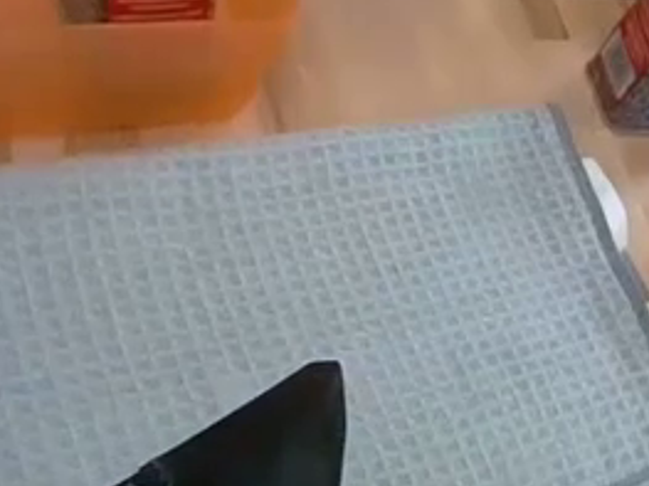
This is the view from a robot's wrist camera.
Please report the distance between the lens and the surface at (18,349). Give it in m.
~0.283m
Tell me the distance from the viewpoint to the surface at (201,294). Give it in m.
~0.303m
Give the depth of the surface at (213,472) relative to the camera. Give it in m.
~0.076m
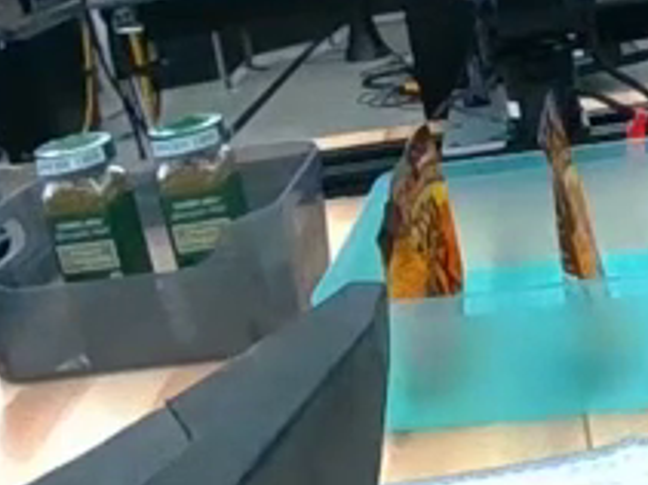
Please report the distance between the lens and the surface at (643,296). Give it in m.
~0.401m
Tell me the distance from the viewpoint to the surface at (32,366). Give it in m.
~0.596m
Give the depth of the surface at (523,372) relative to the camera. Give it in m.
~0.432m
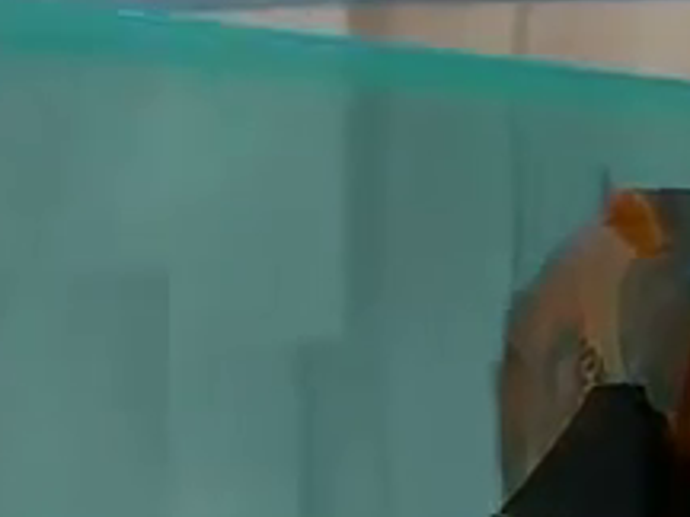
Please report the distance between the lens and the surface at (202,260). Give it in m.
~0.278m
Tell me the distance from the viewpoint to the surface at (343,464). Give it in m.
~0.285m
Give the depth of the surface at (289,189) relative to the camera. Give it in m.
~0.277m
